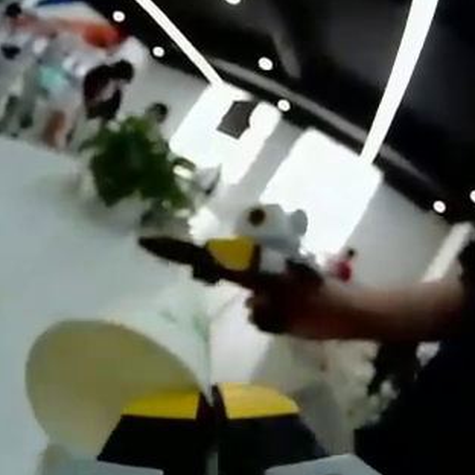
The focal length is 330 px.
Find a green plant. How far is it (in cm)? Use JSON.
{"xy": [133, 160], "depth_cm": 81.4}
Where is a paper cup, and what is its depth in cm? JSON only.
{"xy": [93, 366], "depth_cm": 10.2}
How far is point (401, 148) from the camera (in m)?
4.068
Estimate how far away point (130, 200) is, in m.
0.911
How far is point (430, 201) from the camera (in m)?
4.687
